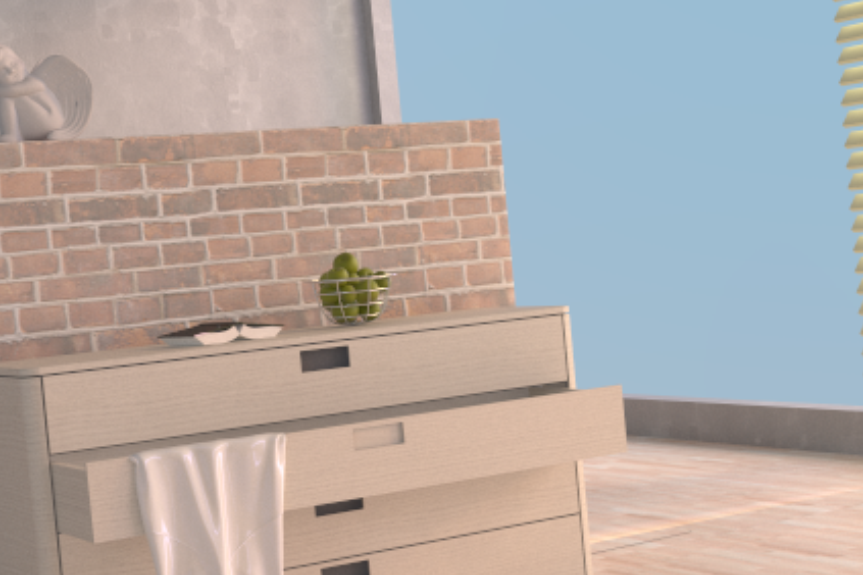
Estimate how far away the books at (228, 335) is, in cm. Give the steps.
Edges: (162, 337), (281, 330)
Actual size ≈ 24.1 cm
Size in the image = √((281 − 162)² + (337 − 330)²) = 119 px
Focal length ≈ 1810 px
Distance from the camera = focal length × actual size / size in the image = 1810 × 24.1 / 119 = 366.6 cm
